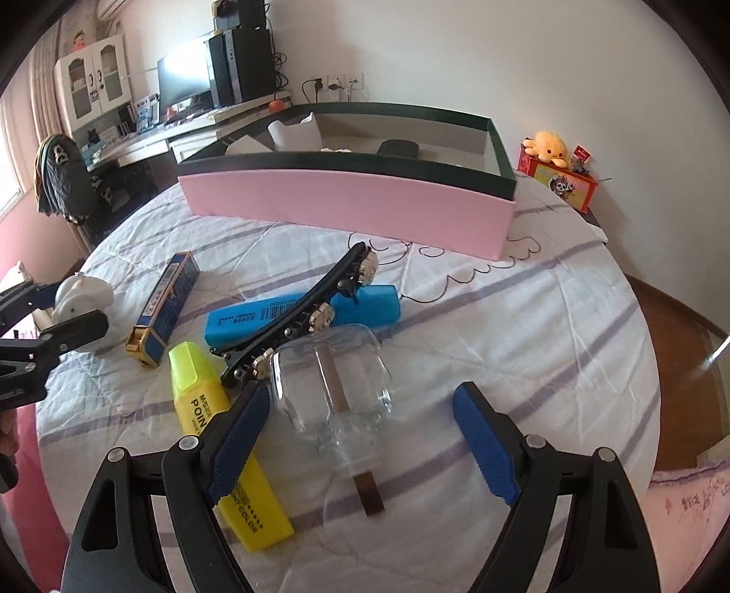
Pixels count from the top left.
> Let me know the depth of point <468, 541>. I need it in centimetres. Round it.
7 cm
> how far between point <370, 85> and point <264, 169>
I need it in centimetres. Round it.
120 cm
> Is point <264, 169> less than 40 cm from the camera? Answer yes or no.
yes
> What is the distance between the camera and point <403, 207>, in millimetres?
170 mm
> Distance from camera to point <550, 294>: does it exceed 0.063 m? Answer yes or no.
yes
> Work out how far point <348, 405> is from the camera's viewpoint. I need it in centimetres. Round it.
10 cm
